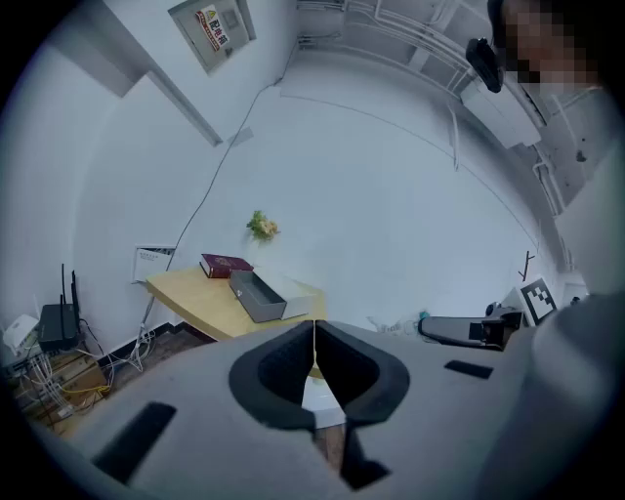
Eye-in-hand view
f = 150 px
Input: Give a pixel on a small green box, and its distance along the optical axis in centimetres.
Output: No small green box in view.
